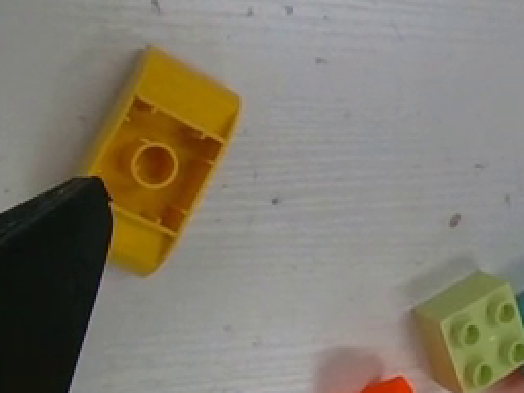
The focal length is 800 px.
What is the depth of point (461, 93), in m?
0.296
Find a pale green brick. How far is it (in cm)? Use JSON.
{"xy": [473, 332], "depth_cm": 27.8}
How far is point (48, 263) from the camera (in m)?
0.125
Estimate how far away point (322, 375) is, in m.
0.273
